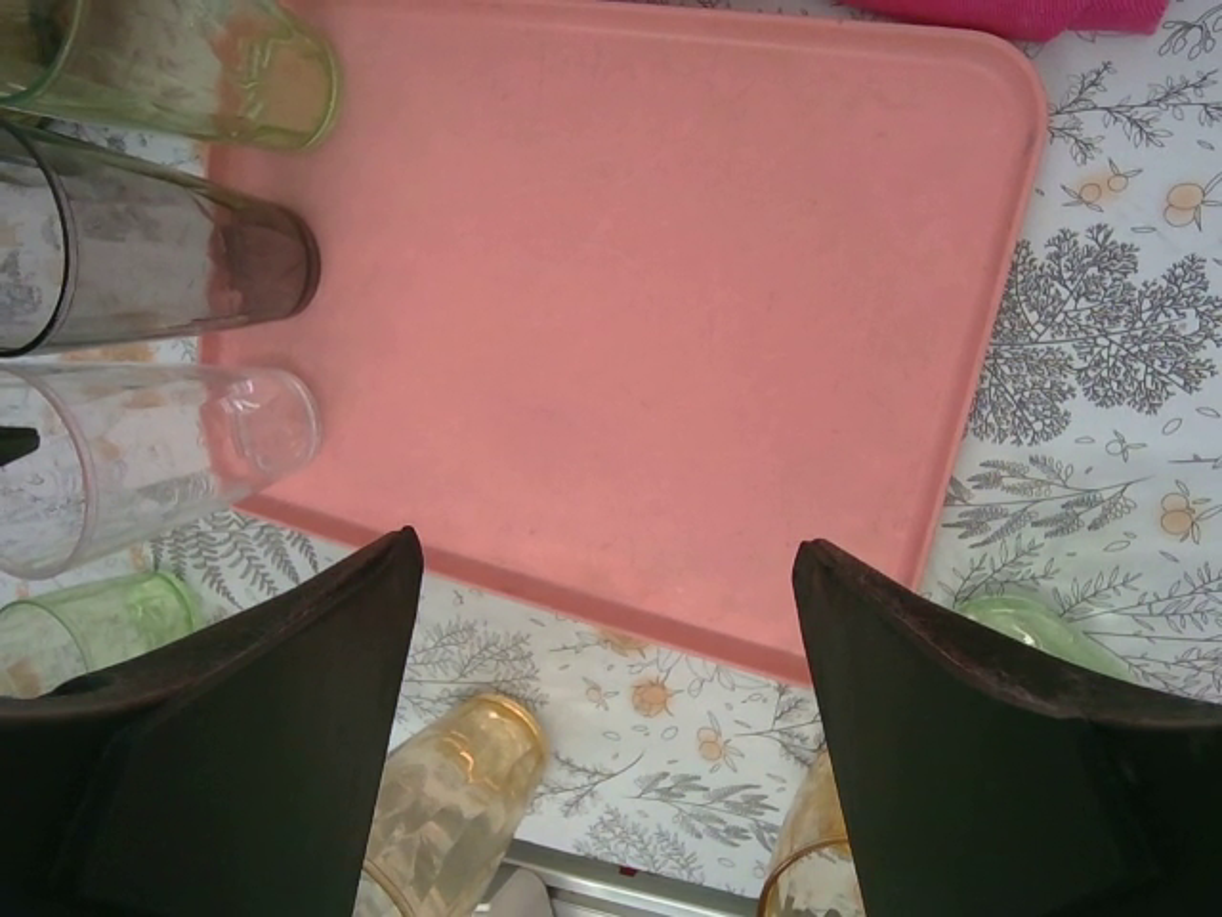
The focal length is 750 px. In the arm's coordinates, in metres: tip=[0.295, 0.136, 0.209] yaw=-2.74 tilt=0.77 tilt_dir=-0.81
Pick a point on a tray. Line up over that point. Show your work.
Tray: pixel (650, 287)
Going straight down, the gripper lands at: (757, 433)
Offset right in the picture ≈ -0.049 m
Offset up in the picture ≈ 0.063 m
Picture right, in the arm's axes = (cos(yaw), sin(yaw)) = (cos(-2.74), sin(-2.74)) = (-0.920, -0.391)
Picture up, in the arm's axes = (-sin(yaw), cos(yaw)) = (0.391, -0.920)
Move = offset right × picture right + offset up × picture up = -0.049 × (-0.920, -0.391) + 0.063 × (0.391, -0.920) = (0.070, -0.039) m
Target = tip + move = (0.295, 0.136) + (0.070, -0.039) = (0.365, 0.097) m
Distance to move = √(0.070² + (-0.039)²) = 0.080 m
Lined up already (within 0.02 m)? 0.080 ≥ 0.02, so no
